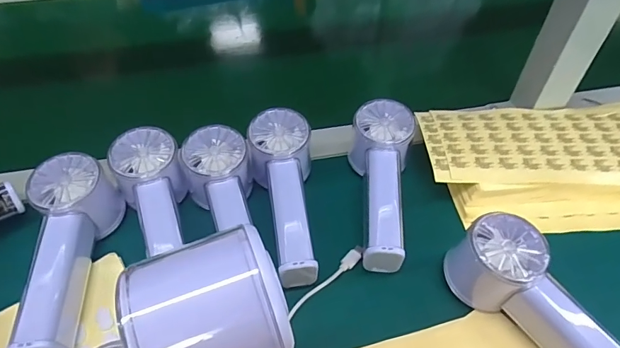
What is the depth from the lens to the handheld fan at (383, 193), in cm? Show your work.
Edge pixels: (384, 98), (370, 271)
Physical size across the line of sight ~ 15.3 cm
Apparent size = sqrt((384 - 370)**2 + (271 - 98)**2) = 174 px
Focal length ~ 410 px
Depth = focal length * physical size / apparent size = 410 * 15.3 / 174 = 36.1 cm
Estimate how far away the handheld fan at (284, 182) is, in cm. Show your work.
Edge pixels: (277, 108), (287, 288)
Physical size across the line of sight ~ 15.4 cm
Apparent size = sqrt((287 - 277)**2 + (288 - 108)**2) = 180 px
Depth = focal length * physical size / apparent size = 410 * 15.4 / 180 = 35.1 cm
